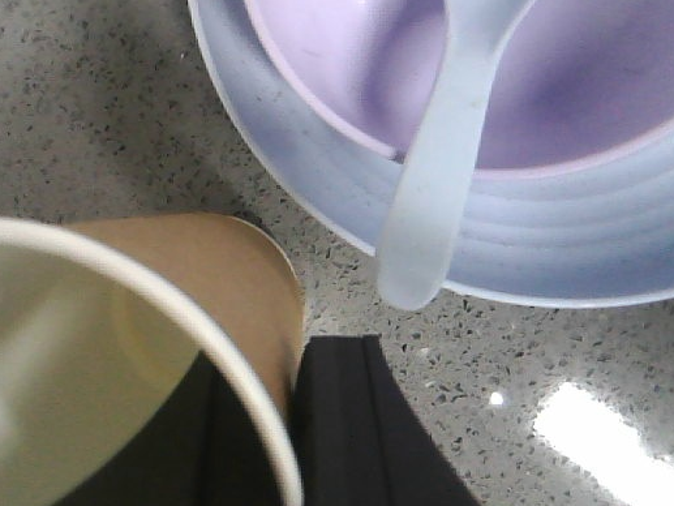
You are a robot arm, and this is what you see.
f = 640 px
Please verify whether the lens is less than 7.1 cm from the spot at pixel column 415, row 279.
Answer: nope
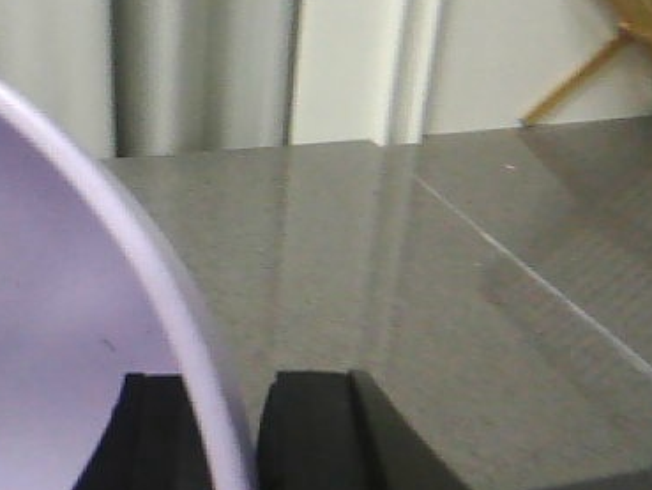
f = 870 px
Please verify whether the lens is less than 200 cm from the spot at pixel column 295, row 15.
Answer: yep
